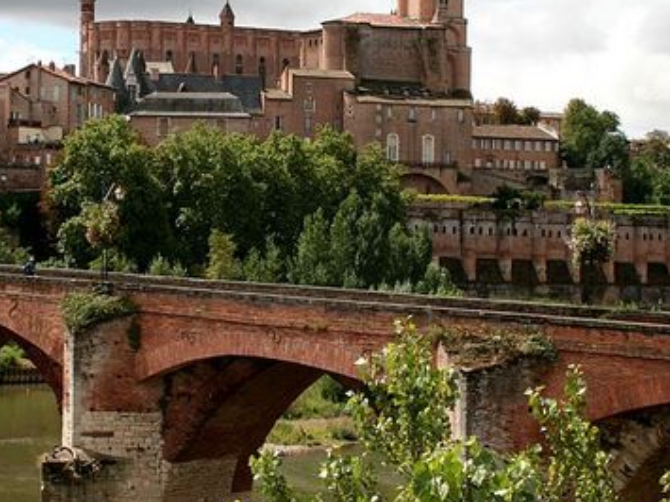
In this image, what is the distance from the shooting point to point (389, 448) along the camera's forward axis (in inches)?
559

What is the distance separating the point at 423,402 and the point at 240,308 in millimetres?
15340

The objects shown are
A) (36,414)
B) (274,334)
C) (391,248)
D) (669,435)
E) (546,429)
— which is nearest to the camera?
(546,429)

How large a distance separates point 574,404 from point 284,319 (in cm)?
1522

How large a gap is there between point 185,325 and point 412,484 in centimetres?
1870

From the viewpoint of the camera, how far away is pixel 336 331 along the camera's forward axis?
27.8 meters

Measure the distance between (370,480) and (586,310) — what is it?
44.5 feet

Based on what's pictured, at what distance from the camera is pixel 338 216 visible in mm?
76365

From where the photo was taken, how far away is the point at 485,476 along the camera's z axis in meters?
11.7

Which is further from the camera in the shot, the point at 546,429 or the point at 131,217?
the point at 131,217

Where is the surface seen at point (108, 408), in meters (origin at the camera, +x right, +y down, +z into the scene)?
(-4.63, 3.23, 30.91)

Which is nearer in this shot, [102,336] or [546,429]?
[546,429]

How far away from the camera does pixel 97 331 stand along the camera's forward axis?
31.0 m

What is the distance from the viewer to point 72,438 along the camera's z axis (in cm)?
3082

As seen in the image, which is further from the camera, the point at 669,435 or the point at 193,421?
the point at 193,421

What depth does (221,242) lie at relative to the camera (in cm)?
7468

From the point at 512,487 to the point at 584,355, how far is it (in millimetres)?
12799

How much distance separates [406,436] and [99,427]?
58.0 feet

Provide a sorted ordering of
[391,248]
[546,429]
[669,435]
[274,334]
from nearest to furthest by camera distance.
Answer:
[546,429] → [669,435] → [274,334] → [391,248]

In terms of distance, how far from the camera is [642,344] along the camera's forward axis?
23387mm

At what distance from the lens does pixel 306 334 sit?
2823 centimetres

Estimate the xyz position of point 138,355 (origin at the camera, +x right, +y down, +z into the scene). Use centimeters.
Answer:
(-402, 215, 3099)

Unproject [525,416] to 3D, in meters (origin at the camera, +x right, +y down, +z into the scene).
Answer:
(2.99, 2.60, 24.35)
